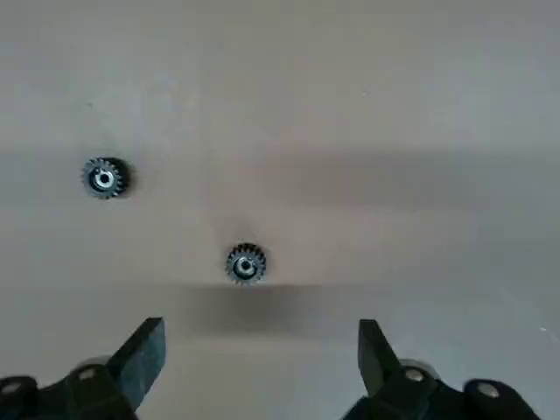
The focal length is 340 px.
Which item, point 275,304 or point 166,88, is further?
point 275,304

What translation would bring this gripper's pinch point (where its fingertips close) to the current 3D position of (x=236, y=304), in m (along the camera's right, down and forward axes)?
(-0.018, 0.002, 0.041)

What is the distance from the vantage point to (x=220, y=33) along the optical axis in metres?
0.167

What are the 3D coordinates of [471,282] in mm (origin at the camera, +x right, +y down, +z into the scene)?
(109, 39, 193)

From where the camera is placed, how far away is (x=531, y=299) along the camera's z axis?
195 millimetres

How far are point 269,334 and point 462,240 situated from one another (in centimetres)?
12.2

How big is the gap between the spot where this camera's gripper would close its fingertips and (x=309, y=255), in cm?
5.0

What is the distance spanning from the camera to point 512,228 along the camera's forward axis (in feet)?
0.613

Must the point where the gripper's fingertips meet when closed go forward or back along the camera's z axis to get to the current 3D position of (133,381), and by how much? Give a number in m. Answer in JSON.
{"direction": "back", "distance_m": 0.044}

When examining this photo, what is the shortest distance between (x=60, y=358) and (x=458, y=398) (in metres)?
0.218

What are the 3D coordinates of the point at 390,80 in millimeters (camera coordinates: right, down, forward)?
(55, -68, 172)

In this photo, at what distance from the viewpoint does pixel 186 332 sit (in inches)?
7.90

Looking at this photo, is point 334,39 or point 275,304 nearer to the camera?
point 334,39

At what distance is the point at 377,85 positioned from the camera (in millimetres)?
172

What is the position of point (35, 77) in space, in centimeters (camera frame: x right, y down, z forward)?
(-12.6, -7.0, 17.2)

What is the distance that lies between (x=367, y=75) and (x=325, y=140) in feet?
0.125

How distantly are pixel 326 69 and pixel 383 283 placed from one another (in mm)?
121

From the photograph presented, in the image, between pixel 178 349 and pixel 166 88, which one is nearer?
pixel 166 88

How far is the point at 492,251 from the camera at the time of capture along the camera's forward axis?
19.0 cm

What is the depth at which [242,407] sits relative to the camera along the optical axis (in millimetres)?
211

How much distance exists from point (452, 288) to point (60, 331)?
9.14 inches

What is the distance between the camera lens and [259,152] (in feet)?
0.587

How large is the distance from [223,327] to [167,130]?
0.380 ft

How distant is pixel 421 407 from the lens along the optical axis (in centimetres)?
8.3

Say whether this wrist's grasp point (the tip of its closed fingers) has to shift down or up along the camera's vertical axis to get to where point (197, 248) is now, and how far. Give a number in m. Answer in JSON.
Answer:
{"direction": "up", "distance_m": 0.032}
